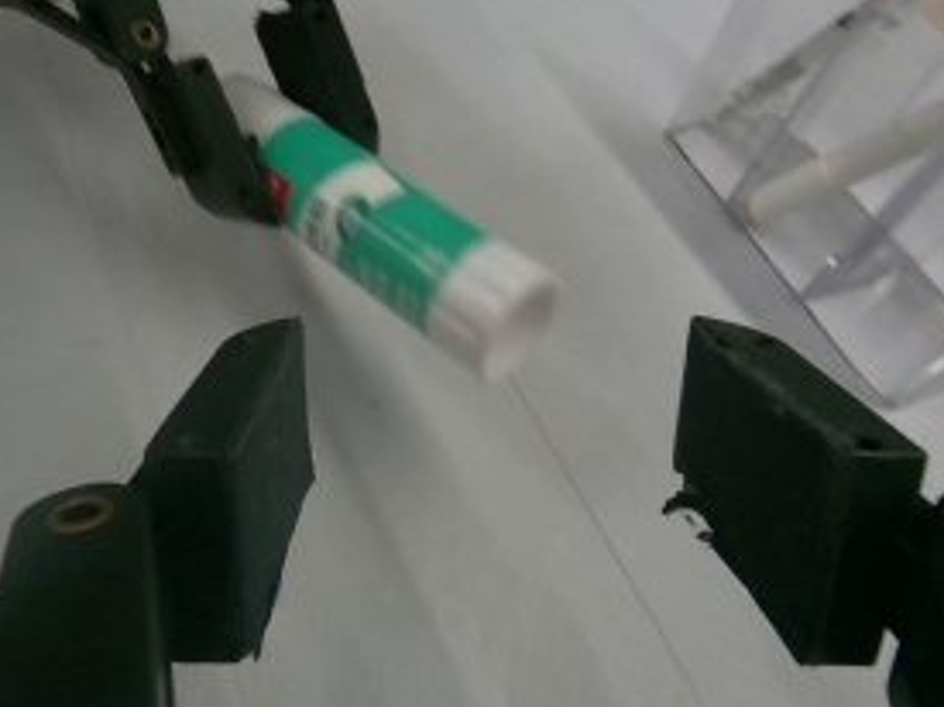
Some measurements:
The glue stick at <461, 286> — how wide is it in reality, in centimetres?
2.3 centimetres
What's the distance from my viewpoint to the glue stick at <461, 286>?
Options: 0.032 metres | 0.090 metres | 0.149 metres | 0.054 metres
0.149 metres
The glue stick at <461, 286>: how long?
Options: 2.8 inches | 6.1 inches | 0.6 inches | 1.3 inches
2.8 inches
